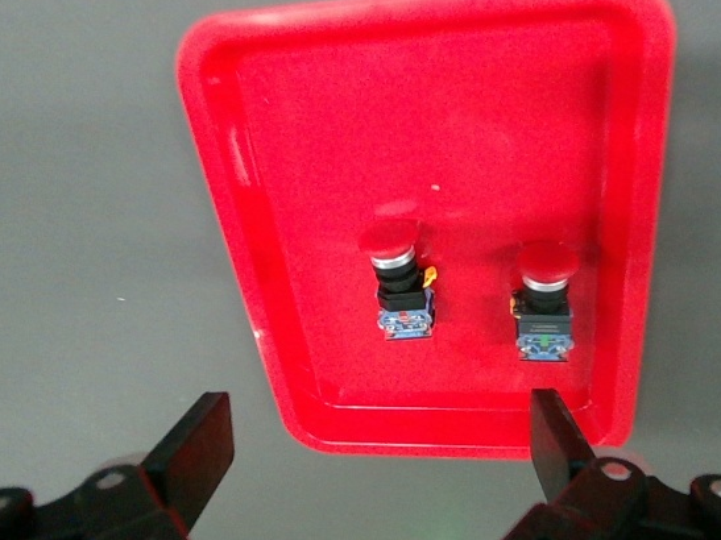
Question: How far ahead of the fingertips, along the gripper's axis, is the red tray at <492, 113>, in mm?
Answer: I'd say 149 mm.

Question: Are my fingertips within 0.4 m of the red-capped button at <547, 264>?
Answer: Yes

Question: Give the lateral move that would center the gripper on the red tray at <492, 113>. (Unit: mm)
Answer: Best guess: 56 mm right.

